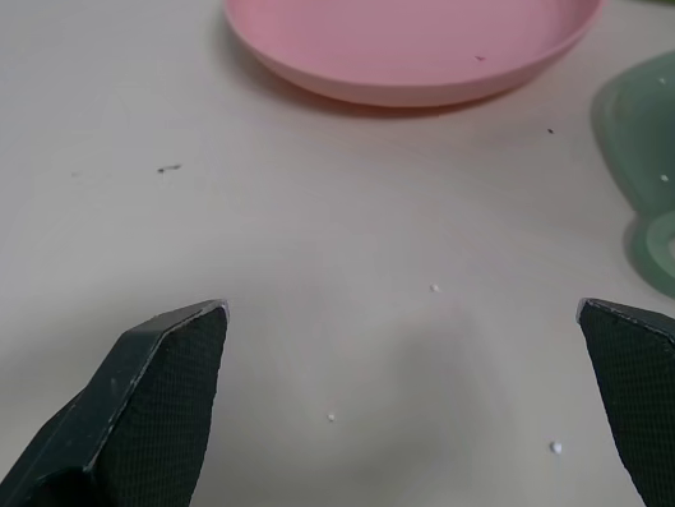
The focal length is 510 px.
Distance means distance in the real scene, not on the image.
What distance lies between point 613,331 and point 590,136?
0.152m

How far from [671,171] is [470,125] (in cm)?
8.2

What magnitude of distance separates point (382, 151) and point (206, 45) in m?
0.133

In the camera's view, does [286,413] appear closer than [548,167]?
Yes

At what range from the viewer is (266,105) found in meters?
0.243

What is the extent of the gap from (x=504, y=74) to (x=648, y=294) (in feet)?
0.366

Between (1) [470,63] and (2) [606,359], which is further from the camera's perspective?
(1) [470,63]

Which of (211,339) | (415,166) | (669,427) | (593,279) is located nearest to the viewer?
(669,427)

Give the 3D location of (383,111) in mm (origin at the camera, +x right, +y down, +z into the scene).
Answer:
(21, -65, 233)

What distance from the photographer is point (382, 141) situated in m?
0.220

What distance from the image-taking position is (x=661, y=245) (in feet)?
0.558

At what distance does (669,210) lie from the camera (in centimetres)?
18.0

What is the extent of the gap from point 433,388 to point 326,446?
0.115ft

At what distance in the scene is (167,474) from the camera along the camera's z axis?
0.070 metres

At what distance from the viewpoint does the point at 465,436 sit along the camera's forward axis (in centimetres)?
13.2

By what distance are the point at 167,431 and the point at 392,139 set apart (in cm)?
17.3

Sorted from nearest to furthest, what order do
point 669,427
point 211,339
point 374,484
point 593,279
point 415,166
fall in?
1. point 669,427
2. point 211,339
3. point 374,484
4. point 593,279
5. point 415,166

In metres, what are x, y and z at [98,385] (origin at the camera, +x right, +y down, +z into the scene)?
(-0.031, 0.017, 0.066)

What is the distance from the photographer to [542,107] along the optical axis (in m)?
0.225

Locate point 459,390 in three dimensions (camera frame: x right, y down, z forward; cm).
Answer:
(3.5, 3.9, 14.2)

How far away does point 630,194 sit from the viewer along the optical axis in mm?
187

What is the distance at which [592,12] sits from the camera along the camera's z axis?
0.759ft

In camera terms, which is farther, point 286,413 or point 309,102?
point 309,102
